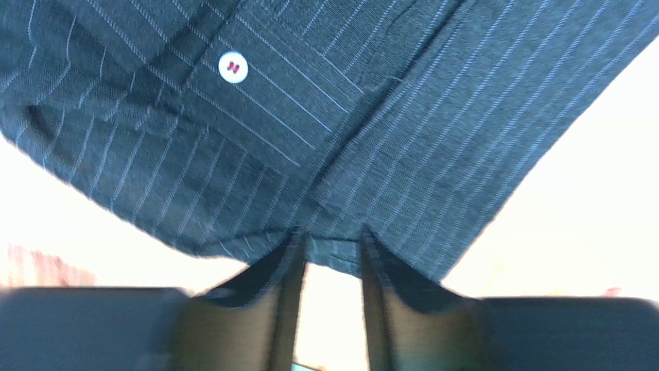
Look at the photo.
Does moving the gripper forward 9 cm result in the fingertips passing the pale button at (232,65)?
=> yes
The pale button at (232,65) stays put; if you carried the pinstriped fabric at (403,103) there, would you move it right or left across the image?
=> left
